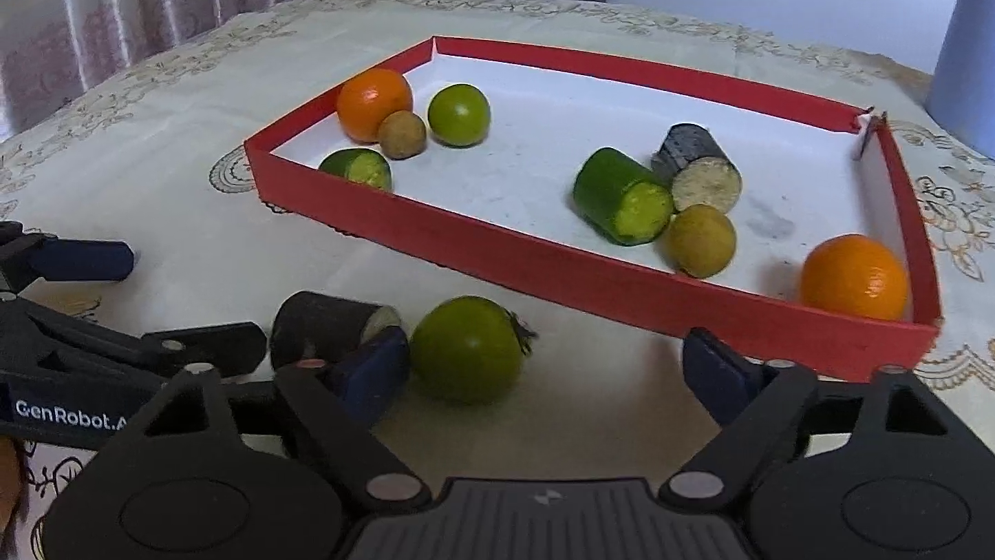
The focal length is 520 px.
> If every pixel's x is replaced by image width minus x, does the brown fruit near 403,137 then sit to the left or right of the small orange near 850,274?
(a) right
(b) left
a
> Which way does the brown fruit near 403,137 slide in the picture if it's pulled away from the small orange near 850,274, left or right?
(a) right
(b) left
b
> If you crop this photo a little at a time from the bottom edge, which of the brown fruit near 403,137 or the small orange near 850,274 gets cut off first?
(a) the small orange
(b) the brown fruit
a
